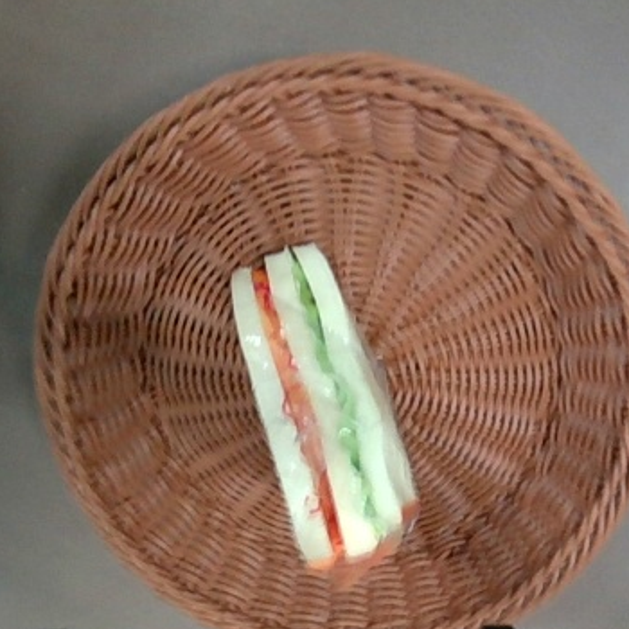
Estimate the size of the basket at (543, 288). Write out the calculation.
Physical size ~ 28.6 cm
Edge pixels: (187, 99), (517, 618)
Size in pixels = sqrt((517 - 187)**2 + (618 - 99)**2) = 615 px
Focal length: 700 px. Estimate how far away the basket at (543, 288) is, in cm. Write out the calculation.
Depth = focal length * physical size / size in pixels = 700 * 28.6 / 615 = 32.6 cm
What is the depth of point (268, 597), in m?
0.380
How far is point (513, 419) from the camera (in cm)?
36.5
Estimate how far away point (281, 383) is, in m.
0.297
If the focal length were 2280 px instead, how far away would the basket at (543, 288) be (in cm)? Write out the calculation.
Depth = focal length * physical size / size in pixels = 2280 * 28.6 / 615 = 106.0 cm
